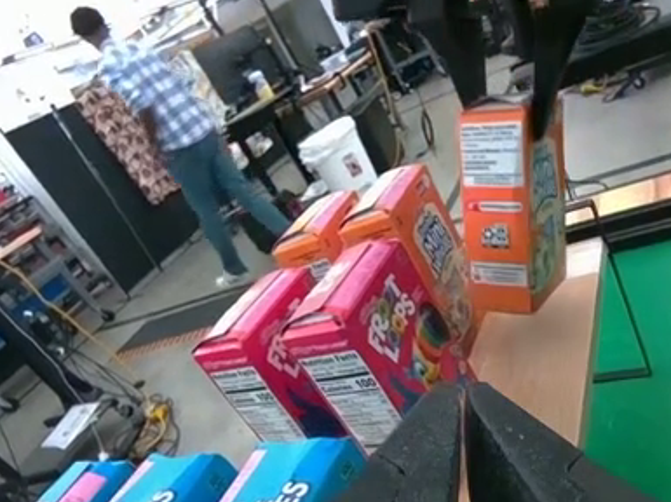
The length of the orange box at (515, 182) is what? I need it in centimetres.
12.5

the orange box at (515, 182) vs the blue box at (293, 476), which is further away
orange box

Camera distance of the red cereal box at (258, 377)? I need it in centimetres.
29.4

